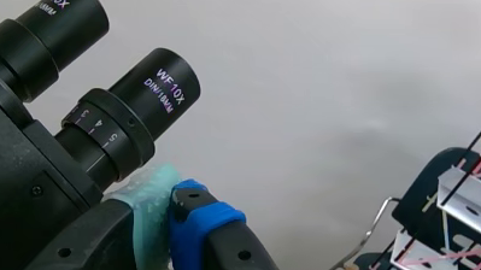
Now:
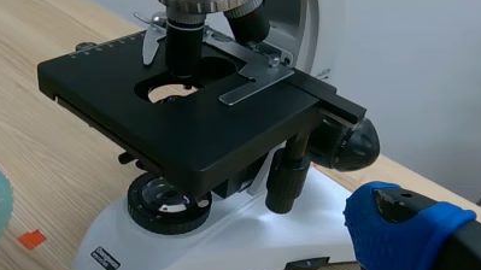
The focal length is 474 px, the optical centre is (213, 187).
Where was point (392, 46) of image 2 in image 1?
[239, 134]
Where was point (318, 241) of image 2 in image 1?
out of view
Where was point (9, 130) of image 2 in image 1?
out of view
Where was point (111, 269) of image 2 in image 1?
out of view
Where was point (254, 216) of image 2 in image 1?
out of view
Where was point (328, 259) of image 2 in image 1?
out of view
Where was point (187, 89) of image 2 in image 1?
out of view
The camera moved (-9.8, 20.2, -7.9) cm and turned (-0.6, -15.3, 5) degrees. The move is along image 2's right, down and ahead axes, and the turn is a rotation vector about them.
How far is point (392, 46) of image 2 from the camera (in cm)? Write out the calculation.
Match in image 1: (239, 134)
Lens distortion: small
Without the rotation = (239, 134) rotated by (0.6, 15.3, -5) degrees = (366, 118)
Shift in y = 118 - 46 = 72 px
Pixels from centre = 118 - 187 = -69 px
Depth = (focal length * move down - pixels from centre * move ahead) / shift = (474 * 20.2 - (-69) * (-7.9)) / 72 = (9574.8 - 545.1) / 72 = 9029.7 / 72 = 125.4 cm
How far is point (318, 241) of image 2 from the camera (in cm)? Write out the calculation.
Match in image 1: out of view, so can't triangulate
Estimated depth: about 39.4 cm
